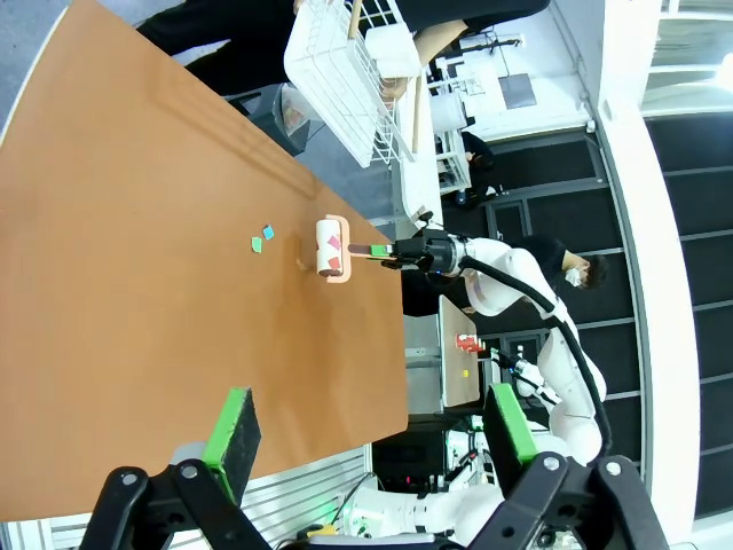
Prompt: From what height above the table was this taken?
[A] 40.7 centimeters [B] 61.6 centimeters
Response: [A] 40.7 centimeters

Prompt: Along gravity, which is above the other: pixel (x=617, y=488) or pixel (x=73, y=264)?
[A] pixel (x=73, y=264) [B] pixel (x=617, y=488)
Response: [B] pixel (x=617, y=488)

